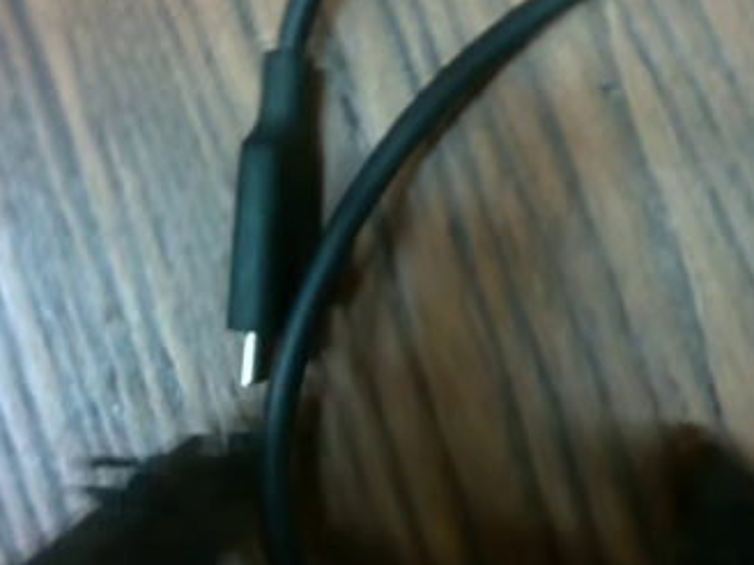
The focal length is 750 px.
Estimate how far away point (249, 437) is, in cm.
10.1
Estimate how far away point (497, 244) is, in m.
0.10
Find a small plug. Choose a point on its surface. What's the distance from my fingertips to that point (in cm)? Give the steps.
Where the fingertips would meet: at (465, 479), depth: about 9.5 cm
Small plug: at (277, 217), depth: about 9.2 cm
Ahead = object depth - fingertip depth = 9.2 - 9.5 = -0.3 cm
Right of the fingertips: about -2.3 cm
Down from the fingertips: about -3.3 cm
Distance = sqrt(ahead^2 + right^2 + down^2) = sqrt((-0.3)^2 + (-2.3)^2 + (-3.3)^2) = 4.0 cm
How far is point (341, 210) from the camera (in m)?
0.10
